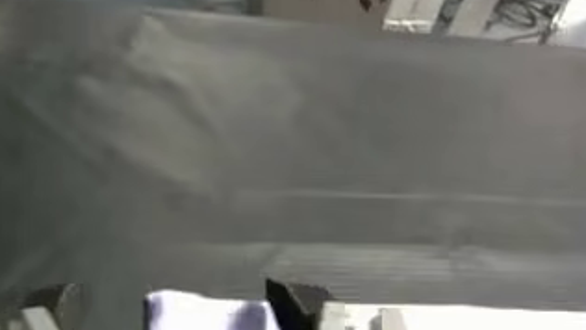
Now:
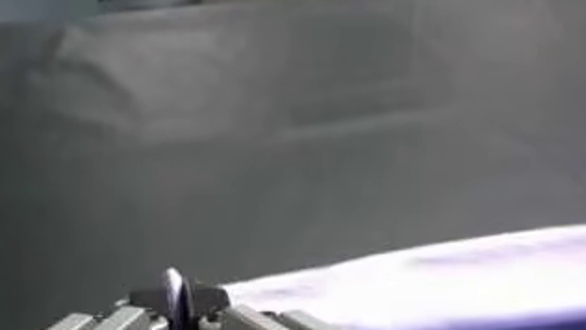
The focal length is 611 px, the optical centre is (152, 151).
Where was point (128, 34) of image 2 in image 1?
[230, 47]
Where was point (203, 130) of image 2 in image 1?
[340, 230]
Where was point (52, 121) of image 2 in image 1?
[110, 167]
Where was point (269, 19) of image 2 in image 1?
[425, 64]
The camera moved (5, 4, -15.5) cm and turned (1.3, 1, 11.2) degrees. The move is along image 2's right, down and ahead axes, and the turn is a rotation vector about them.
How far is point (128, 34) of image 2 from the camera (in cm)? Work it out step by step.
Same point in image 1: (230, 47)
Lens distortion: small
Corrected for the turn = (230, 47) rotated by (-1.3, -1, -11.2) degrees = (199, 49)
Disparity in x = 199 - 128 = 71 px
Pixels from centre = 199 - 152 = 47 px
Depth = (focal length × move right - pixels from centre × move ahead) / disparity = (611 × 5 - 47 × (-15.5)) / 71 = (3055 - (-728.5)) / 71 = 3783.5 / 71 = 53.3 cm
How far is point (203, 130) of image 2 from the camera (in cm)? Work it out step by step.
Same point in image 1: (340, 230)
Lens distortion: small
Corrected for the turn = (340, 230) rotated by (-1.3, -1, -11.2) degrees = (342, 207)
Disparity in x = 342 - 203 = 139 px
Pixels from centre = 342 - 152 = 190 px
Depth = (focal length × move right - pixels from centre × move ahead) / disparity = (611 × 5 - 190 × (-15.5)) / 139 = (3055 - (-2945)) / 139 = 6000 / 139 = 43.2 cm
